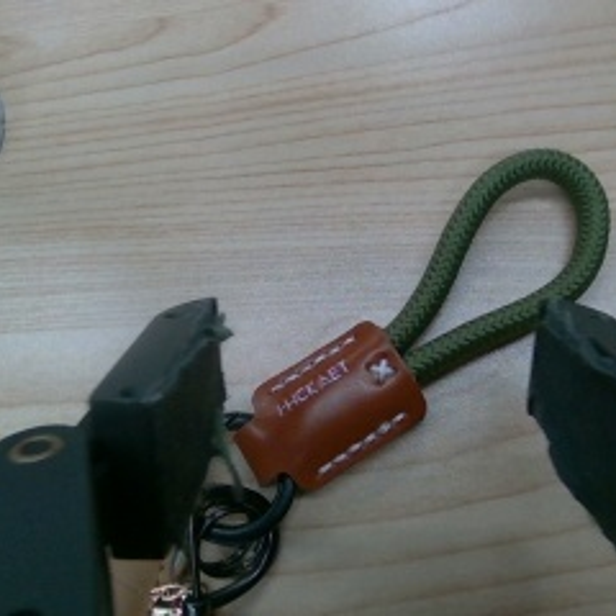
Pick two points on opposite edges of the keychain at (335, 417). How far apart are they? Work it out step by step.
Real size: about 12.4 cm
Edges: (189, 556), (595, 174)
Size in pixels = sqrt((595 - 189)^2 + (556 - 174)^2) = 557 px
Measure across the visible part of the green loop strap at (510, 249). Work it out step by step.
Real size: about 5.9 cm
Edges: (393, 338), (598, 184)
Size in pixels = sqrt((598 - 393)^2 + (338 - 184)^2) = 256 px
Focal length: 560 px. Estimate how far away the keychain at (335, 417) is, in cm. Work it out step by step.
Depth = focal length * real size / size in pixels = 560 * 12.4 / 557 = 12.5 cm
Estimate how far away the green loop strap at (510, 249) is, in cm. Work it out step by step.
Depth = focal length * real size / size in pixels = 560 * 5.9 / 256 = 12.9 cm
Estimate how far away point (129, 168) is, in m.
0.154
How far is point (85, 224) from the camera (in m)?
0.150
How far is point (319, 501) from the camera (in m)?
0.123
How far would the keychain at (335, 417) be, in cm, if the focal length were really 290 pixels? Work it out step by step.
Depth = focal length * real size / size in pixels = 290 * 12.4 / 557 = 6.5 cm
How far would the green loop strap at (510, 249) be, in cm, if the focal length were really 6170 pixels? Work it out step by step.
Depth = focal length * real size / size in pixels = 6170 * 5.9 / 256 = 142.2 cm
